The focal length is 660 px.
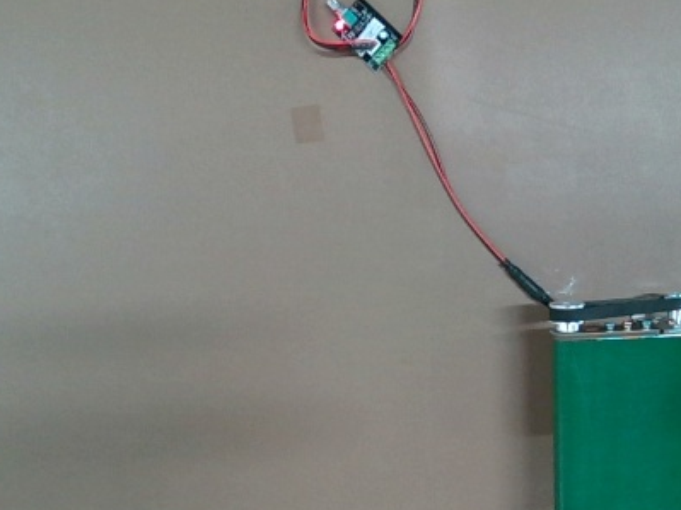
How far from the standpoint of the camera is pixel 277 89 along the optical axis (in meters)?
0.555

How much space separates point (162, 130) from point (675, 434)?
478 mm

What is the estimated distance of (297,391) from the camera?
1.876 ft

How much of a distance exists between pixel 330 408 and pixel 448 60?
1.016ft

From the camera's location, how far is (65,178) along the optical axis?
1.864 ft

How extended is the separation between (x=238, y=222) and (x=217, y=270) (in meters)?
0.044

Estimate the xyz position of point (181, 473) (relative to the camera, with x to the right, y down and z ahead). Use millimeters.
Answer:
(-139, 192, 581)

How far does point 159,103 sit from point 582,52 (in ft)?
1.150

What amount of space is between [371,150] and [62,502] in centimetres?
40.8

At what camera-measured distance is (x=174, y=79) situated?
1.832 ft

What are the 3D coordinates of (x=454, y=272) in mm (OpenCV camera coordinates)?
(98, 15, 558)

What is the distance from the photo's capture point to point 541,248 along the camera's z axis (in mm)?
553

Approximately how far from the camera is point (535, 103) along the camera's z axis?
54.6 cm

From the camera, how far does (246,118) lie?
55.8cm

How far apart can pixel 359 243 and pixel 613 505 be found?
0.295m

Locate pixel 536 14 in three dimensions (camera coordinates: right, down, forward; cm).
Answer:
(16.1, -19.7, 54.0)

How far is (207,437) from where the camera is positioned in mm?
578

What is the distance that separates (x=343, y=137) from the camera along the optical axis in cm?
55.5
